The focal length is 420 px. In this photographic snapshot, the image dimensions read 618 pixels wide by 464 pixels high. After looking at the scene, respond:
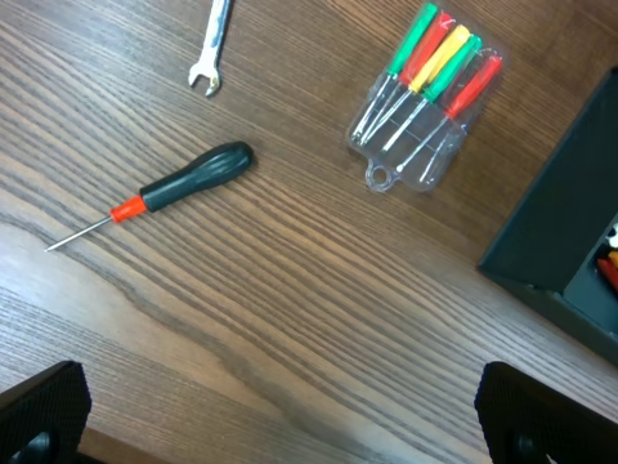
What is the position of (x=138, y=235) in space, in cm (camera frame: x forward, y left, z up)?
(27.5, 11.4, -0.2)

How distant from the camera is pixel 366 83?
29.0 centimetres

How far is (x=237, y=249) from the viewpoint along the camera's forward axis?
287 millimetres

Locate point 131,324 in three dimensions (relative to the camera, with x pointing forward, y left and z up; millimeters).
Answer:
(281, 122, -63)

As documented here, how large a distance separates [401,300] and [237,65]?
0.202m

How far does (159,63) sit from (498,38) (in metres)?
0.236

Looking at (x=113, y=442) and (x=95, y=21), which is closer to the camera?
(x=95, y=21)

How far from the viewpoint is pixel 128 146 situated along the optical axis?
0.267 m

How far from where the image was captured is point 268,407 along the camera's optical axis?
1.002 feet

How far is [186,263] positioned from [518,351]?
264 millimetres

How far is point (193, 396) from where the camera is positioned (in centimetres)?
29.4

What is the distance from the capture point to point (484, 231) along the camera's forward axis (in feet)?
1.043

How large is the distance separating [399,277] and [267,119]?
0.148 meters

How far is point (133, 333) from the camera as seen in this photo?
282mm

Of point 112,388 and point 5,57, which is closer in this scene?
point 5,57

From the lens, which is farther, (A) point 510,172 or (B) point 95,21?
(A) point 510,172

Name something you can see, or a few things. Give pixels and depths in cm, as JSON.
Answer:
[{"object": "small silver wrench", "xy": [211, 47], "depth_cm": 26.6}, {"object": "black-handled screwdriver", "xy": [177, 183], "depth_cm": 26.0}]

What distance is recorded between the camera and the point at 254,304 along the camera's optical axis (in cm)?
29.4
